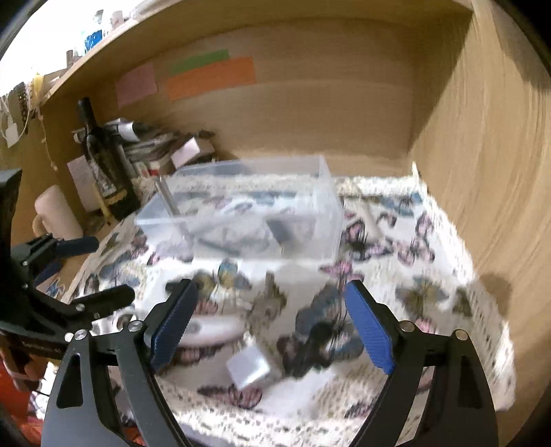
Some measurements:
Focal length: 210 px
Question: I need to know: is the spot at [247, 409] nearer the camera than the spot at [146, 173] is? Write 1 for yes and 0 for no.
Answer: 1

Question: What's the 3D distance the spot at [264, 48] to the spot at [247, 409]? Roughly is fine.
Answer: around 52 centimeters

Question: What's the depth to the spot at [362, 355]? Roughly is fine.
Answer: around 15 centimeters

Question: What's the camera depth reading for the spot at [262, 195]? Roughly is fine.
Answer: around 38 centimeters

Question: Which is farther out, the spot at [423, 138] or the spot at [207, 157]?
Answer: the spot at [207, 157]

Question: What depth would a depth sensor at the camera report for the spot at [264, 48]? Roughly is fine.
Answer: around 29 centimeters

